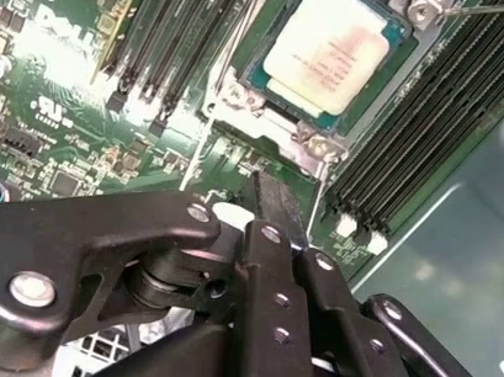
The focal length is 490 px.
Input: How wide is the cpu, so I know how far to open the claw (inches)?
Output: Close to 1.7 inches.
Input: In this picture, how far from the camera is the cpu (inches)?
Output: Close to 8.1 inches.
